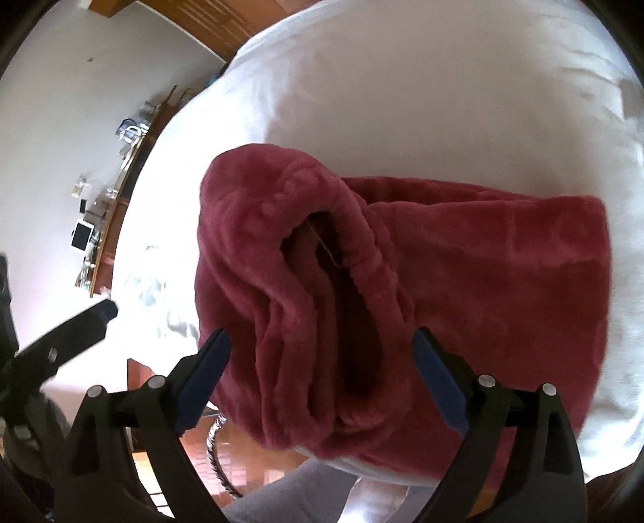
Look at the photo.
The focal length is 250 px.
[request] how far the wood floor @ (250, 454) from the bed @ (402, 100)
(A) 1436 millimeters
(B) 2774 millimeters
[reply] (A)
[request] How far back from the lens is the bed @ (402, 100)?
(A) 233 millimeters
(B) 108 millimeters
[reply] (A)
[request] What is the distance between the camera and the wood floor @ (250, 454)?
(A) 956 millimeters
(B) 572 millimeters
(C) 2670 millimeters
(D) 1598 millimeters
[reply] (A)
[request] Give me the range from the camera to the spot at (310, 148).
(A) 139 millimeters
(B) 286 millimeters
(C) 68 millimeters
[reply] (B)
